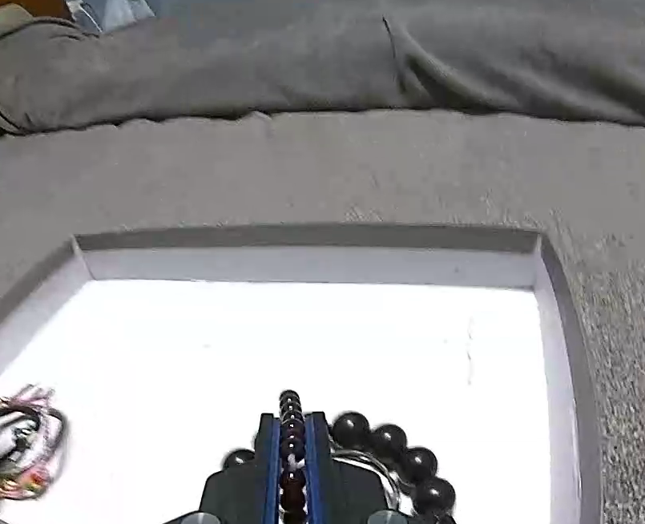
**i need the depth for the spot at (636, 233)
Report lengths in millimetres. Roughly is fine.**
roughly 277mm

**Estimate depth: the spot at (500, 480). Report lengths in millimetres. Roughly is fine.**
roughly 153mm

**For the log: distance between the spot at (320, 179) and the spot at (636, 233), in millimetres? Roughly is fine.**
roughly 253mm

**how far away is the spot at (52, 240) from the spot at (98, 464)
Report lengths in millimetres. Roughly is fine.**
roughly 292mm

